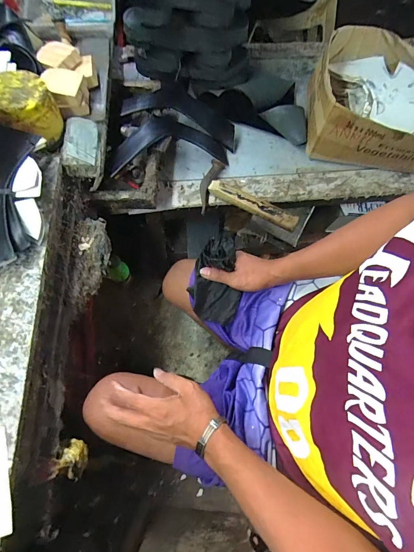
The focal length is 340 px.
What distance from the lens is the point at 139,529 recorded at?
2.942 ft

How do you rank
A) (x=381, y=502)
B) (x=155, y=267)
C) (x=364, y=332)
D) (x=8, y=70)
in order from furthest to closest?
(x=155, y=267) → (x=8, y=70) → (x=364, y=332) → (x=381, y=502)

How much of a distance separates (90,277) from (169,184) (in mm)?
287

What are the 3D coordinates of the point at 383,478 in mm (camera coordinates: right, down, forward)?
(122, 139, 227)

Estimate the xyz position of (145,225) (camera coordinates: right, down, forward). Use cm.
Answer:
(-17.7, -14.5, 97.9)

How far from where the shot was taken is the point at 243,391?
56.1cm

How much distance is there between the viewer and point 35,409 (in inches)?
18.97

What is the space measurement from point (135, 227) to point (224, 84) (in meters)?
0.439

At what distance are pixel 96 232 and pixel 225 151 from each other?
0.364 m

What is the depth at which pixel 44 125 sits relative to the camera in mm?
552

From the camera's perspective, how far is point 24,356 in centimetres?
45.7

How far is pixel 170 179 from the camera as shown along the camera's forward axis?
75.7 cm

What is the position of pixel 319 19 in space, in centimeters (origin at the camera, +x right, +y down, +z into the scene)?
(38.7, -88.3, 115.0)

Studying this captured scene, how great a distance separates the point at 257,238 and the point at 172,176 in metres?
0.407

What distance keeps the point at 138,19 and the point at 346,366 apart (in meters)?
0.702

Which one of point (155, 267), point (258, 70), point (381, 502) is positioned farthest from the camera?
point (155, 267)

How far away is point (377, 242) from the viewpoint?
19.14 inches

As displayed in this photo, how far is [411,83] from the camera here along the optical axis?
30.28 inches

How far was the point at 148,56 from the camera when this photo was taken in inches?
28.67

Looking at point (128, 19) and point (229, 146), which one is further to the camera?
point (229, 146)

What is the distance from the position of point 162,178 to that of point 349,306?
0.537 m
